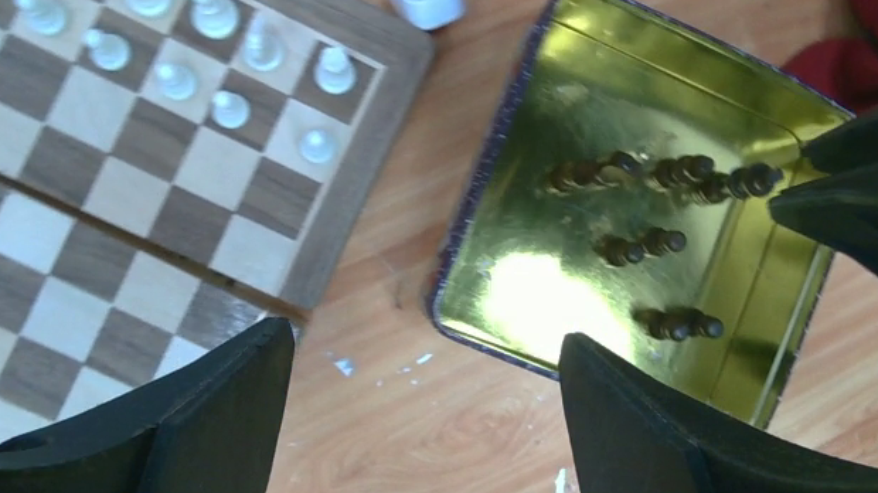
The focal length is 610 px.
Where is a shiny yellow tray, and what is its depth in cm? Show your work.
Pixel: (629, 84)
Endpoints: (484, 146), (822, 282)
Apparent span = √((822 - 484)² + (282 - 146)²) = 364 px
Physical span ≈ 17.6 cm
Depth = focal length × physical span / apparent span = 610 × 17.6 / 364 = 29.5 cm
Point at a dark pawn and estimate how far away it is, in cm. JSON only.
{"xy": [620, 252], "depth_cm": 31.1}
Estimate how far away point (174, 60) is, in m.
0.277
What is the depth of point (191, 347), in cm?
28.1
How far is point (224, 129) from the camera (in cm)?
28.0
